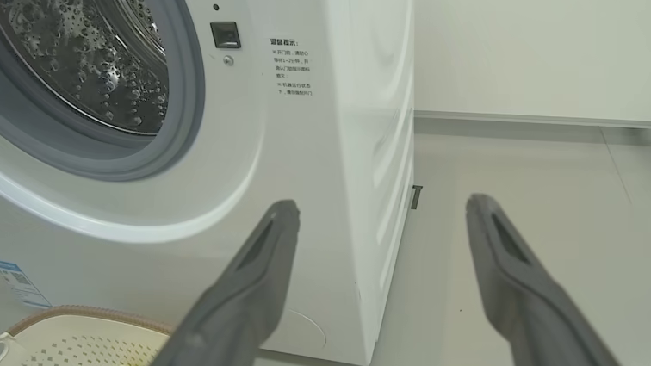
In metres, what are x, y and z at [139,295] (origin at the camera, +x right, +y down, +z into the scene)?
(-0.237, 0.144, 0.595)

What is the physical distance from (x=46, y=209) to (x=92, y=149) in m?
0.113

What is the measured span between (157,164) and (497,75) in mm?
724

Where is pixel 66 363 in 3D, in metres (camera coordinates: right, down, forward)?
(-0.321, 0.225, 0.590)

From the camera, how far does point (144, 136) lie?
1.693 feet

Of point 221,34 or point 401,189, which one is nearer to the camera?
point 221,34

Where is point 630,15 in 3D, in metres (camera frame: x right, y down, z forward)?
(0.592, -0.326, 0.743)

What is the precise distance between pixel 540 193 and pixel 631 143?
315 millimetres

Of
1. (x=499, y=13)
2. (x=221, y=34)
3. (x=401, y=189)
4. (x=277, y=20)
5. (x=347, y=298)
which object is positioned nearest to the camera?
(x=277, y=20)

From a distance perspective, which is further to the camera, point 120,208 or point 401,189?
point 401,189

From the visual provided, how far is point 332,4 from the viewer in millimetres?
289

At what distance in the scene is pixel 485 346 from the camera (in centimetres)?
58.1

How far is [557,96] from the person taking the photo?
0.881 m

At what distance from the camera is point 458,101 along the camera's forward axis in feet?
3.114

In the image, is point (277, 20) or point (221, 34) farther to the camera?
point (221, 34)

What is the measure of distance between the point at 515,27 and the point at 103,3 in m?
0.719

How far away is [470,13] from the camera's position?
0.826 m

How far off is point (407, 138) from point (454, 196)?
0.219m

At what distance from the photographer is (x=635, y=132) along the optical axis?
0.940 metres

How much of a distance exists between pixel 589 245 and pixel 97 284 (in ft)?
2.473

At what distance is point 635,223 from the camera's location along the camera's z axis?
71.9 cm

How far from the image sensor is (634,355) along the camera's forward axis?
0.535m

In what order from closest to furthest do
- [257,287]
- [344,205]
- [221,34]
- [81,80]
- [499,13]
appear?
1. [257,287]
2. [221,34]
3. [344,205]
4. [81,80]
5. [499,13]
